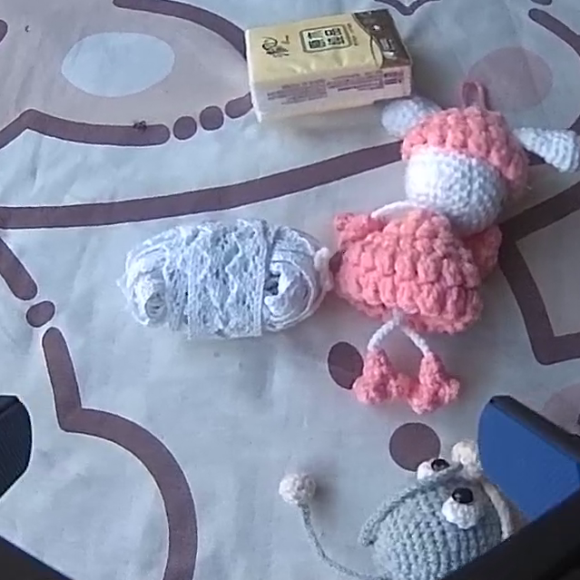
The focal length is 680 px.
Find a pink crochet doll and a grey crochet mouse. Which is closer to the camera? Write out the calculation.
Pink crochet doll: pixel (415, 264), depth ≈ 24.6 cm
Grey crochet mouse: pixel (445, 518), depth ≈ 21.1 cm
Comparison: 21.1 < 24.6
Closer to the camera: grey crochet mouse
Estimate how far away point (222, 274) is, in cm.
26.4
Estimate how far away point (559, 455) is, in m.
0.101
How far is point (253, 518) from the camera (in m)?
0.261
